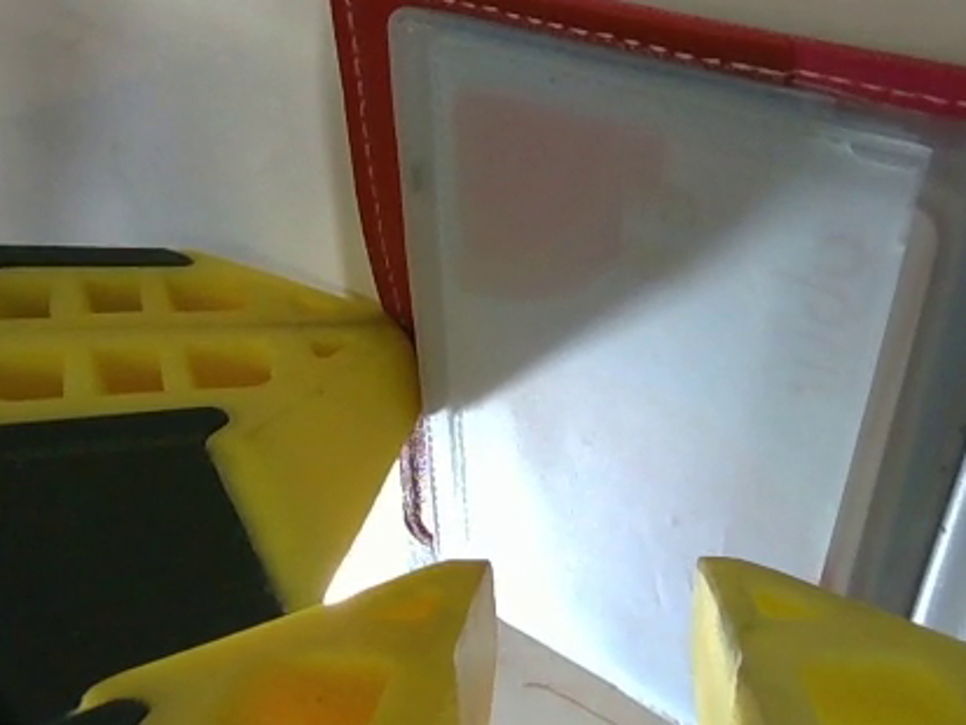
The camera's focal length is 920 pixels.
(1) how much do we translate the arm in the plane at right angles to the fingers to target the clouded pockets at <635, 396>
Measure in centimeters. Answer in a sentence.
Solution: Getting the TCP in line with the clouded pockets at <635, 396> takes 0.5cm to the right and 1.0cm up.
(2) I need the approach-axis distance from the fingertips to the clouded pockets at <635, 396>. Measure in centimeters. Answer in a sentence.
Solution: The approach-axis offset between the TCP and the clouded pockets at <635, 396> is 2.2cm.
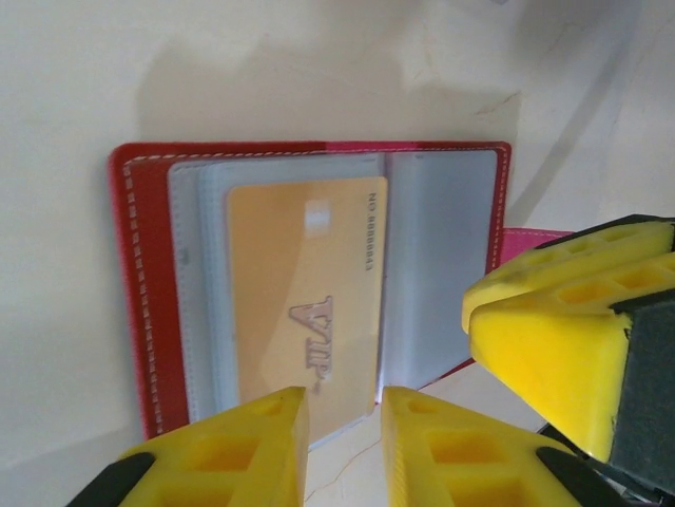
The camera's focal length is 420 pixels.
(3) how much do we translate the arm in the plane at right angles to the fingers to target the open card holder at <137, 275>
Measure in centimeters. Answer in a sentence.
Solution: Getting the TCP in line with the open card holder at <137, 275> takes 4.6cm to the left and 2.8cm up.
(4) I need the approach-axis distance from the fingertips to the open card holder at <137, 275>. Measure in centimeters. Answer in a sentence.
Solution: The approach-axis offset between the TCP and the open card holder at <137, 275> is 1.1cm.
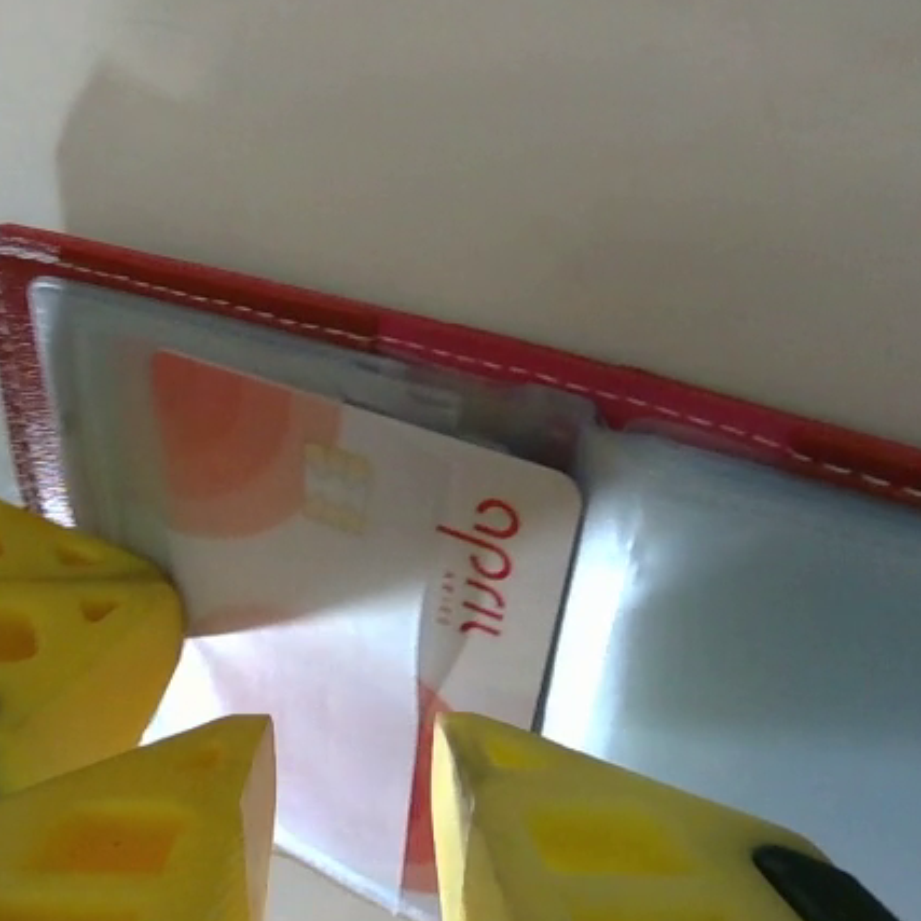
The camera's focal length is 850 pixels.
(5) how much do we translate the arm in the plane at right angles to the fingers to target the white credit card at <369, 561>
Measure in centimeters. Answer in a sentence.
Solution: Getting the TCP in line with the white credit card at <369, 561> takes 0.2cm to the right and 1.5cm up.
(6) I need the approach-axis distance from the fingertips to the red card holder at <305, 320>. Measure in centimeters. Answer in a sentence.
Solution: The approach-axis offset between the TCP and the red card holder at <305, 320> is 2.5cm.
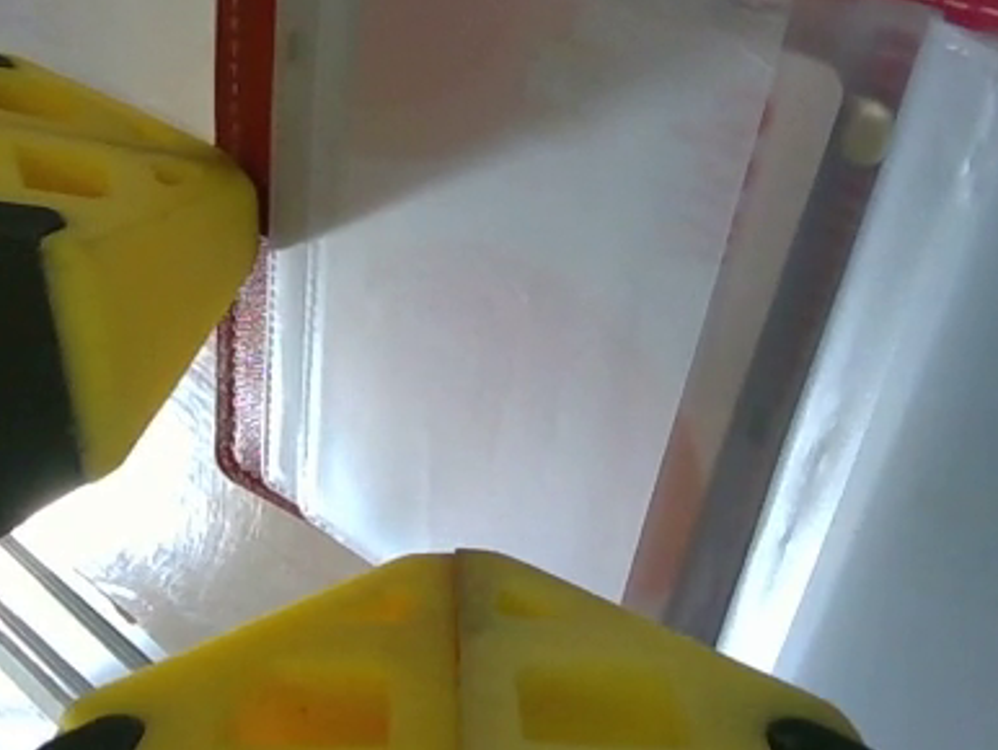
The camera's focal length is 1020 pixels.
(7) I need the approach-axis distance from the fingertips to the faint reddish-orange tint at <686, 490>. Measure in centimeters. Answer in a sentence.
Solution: The approach-axis offset between the TCP and the faint reddish-orange tint at <686, 490> is 2.1cm.
